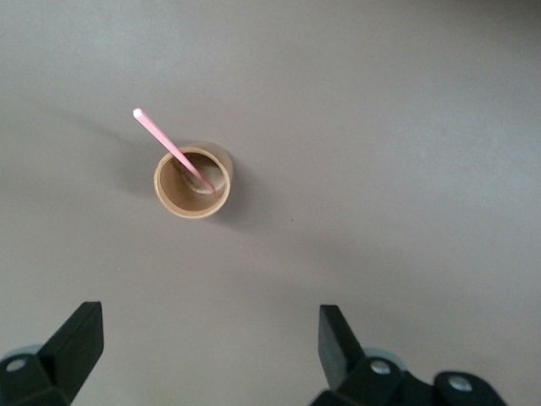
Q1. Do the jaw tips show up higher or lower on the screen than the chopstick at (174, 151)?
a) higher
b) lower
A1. b

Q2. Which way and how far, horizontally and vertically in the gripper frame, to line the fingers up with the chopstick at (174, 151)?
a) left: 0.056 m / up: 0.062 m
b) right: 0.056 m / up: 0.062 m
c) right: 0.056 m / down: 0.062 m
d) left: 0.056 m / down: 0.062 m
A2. a

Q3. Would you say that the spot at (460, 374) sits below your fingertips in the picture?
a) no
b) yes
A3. b

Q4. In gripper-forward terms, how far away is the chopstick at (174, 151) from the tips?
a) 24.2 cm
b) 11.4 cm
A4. a

